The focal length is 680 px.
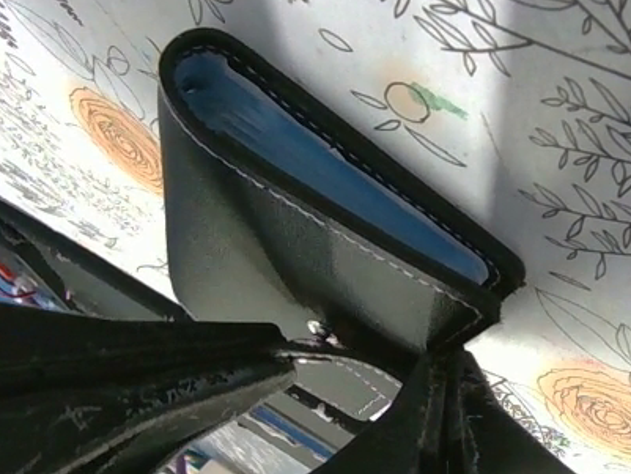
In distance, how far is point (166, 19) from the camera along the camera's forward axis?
14.0cm

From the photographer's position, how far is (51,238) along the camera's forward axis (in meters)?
0.365

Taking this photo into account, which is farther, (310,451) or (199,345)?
(310,451)

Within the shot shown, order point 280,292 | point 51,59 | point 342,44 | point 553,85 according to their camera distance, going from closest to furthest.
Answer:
point 553,85 → point 342,44 → point 280,292 → point 51,59

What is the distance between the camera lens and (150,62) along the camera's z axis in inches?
6.17

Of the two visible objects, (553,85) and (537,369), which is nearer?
(553,85)

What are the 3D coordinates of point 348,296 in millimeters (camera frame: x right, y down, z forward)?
(7, 12, 141)

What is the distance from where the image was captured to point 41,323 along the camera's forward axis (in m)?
0.121

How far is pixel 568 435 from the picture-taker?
163 mm

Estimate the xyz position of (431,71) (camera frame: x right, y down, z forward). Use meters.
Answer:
(0.018, -0.025, 0.102)

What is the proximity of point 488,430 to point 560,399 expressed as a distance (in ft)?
0.220

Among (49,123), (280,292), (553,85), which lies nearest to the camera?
(553,85)

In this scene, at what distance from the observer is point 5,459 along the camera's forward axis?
0.347 ft

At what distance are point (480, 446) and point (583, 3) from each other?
0.188 ft

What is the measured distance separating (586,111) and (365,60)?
3.7 cm

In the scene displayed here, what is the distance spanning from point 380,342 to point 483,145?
0.193ft

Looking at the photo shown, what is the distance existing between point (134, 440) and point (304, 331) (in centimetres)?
4.9

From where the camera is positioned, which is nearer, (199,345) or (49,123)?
(199,345)

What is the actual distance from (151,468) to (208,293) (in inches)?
1.95

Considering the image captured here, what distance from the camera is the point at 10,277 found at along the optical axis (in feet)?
1.513

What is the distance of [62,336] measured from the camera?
0.399 feet

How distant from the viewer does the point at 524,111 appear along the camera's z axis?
95 millimetres

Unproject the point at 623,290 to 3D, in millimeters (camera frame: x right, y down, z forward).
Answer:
(52, 9, 109)
